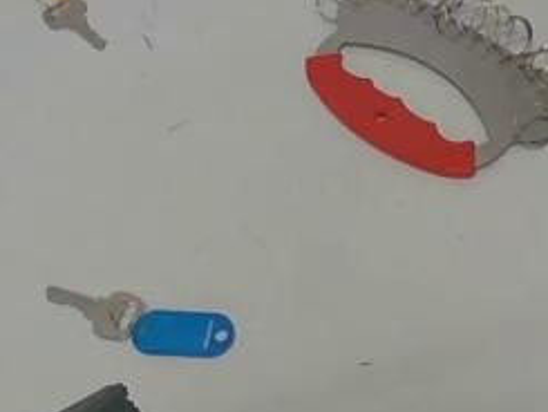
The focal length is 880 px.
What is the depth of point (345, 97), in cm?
45.3
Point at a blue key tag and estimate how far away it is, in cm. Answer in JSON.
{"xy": [195, 334], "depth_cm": 39.5}
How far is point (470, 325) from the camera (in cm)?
38.5
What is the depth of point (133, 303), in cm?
40.9
